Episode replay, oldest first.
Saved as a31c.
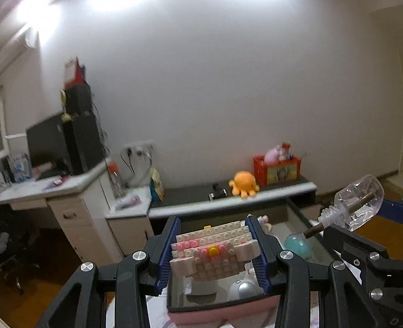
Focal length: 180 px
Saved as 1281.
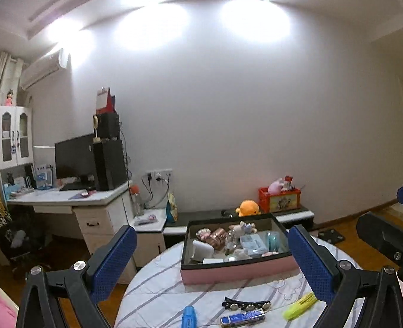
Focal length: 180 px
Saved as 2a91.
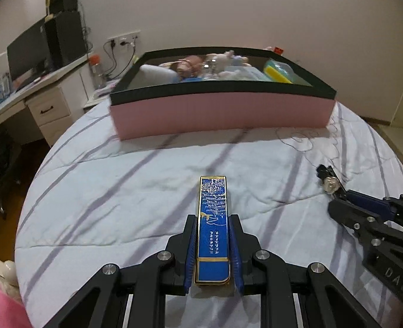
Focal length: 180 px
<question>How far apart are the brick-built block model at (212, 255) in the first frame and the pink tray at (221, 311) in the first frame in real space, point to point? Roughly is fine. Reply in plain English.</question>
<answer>Just about 8 inches.</answer>
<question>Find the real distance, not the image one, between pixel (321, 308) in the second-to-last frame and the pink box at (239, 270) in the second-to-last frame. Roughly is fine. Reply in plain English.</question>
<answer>~8 inches</answer>
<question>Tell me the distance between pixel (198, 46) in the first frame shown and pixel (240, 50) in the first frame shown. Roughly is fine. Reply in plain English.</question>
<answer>Estimated: 12 inches.</answer>
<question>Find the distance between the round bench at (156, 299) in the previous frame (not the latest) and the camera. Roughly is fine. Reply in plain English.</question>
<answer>Depth: 12 inches.</answer>
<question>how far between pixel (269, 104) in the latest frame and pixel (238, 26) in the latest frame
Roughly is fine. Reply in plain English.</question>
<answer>49 inches or so.</answer>
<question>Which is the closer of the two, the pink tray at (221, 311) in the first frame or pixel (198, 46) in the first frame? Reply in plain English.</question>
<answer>The pink tray at (221, 311) in the first frame.</answer>
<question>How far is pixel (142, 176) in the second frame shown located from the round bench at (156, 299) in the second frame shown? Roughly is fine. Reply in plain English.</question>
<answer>They're about 52 inches apart.</answer>
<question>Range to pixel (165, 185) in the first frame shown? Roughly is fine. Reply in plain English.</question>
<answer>56 inches from the camera.</answer>
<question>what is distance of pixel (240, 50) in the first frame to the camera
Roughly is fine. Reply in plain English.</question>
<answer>45 inches or so.</answer>
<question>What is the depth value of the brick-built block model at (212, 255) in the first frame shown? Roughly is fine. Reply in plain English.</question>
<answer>Somewhere near 3 inches.</answer>
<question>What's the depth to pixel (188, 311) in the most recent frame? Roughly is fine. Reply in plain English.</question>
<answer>The camera is 3 inches from pixel (188, 311) in the most recent frame.</answer>
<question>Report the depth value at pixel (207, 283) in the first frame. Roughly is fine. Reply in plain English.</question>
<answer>I'd estimate 9 inches.</answer>
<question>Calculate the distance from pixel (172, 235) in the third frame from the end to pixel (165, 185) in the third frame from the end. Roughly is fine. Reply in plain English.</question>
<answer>Roughly 53 inches in a straight line.</answer>
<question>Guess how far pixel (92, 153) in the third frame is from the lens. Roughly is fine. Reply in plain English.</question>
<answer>Roughly 7 inches.</answer>
